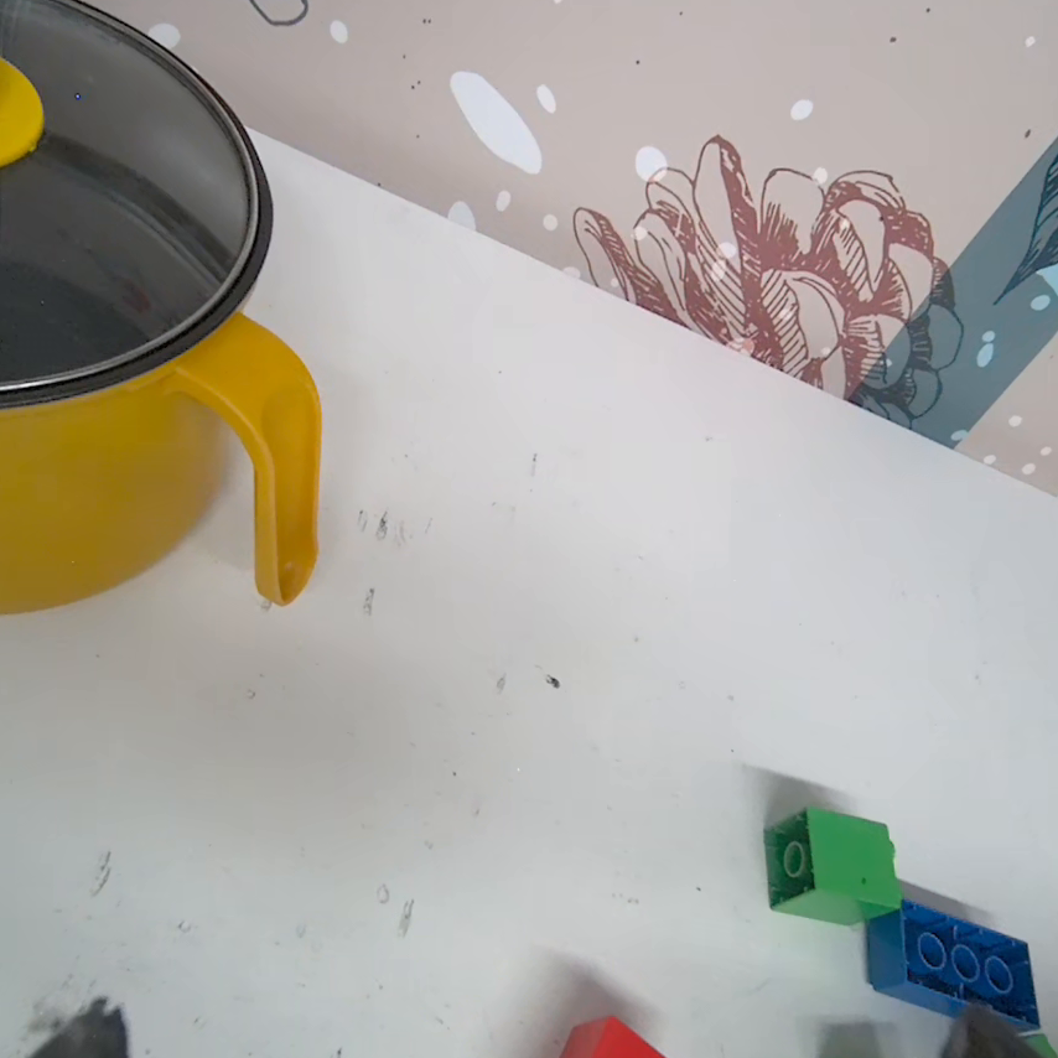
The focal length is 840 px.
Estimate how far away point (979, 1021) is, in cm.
9.1
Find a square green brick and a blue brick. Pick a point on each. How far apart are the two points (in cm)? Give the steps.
Square green brick: at (825, 851), depth ≈ 32.4 cm
Blue brick: at (949, 965), depth ≈ 33.1 cm
Difference in the image plane ≈ 6.9 cm
Depth difference = 33.1 - 32.4 = 0.7 cm
Straight-line distance = √(difference in the image plane² + depth difference²) = √(6.9² + 0.7²) = 6.9 cm
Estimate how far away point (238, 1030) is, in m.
0.26
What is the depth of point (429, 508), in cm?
38.1
